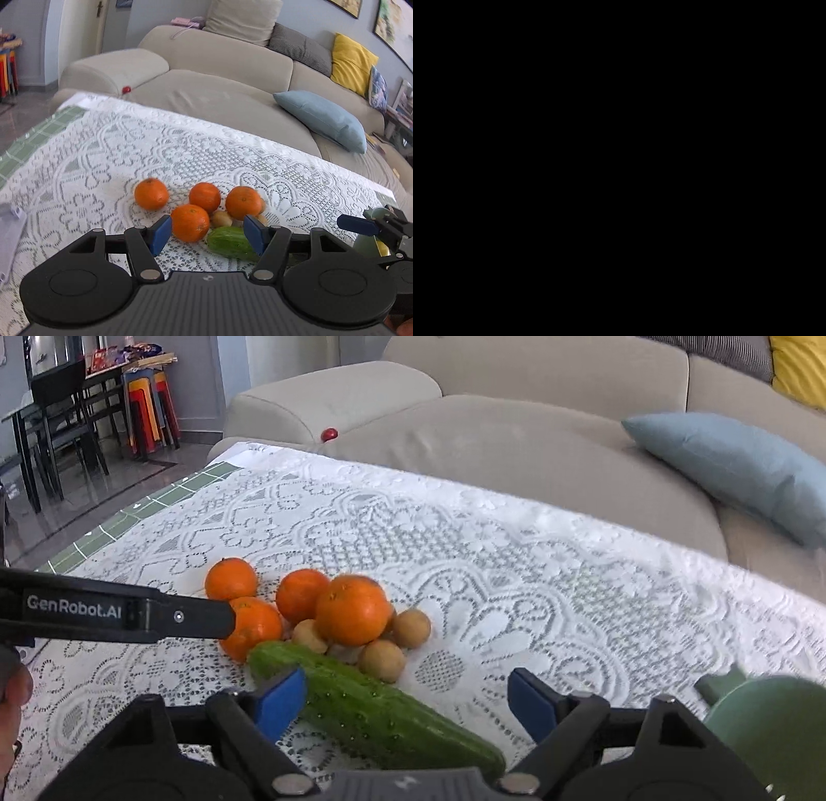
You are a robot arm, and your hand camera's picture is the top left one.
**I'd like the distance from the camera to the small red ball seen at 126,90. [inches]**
23.8 in

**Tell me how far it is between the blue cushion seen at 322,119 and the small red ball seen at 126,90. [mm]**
747 mm

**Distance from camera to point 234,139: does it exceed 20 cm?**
yep

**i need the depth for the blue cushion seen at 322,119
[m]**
0.639 m

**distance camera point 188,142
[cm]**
39.8 cm

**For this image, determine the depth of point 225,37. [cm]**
98.4 cm

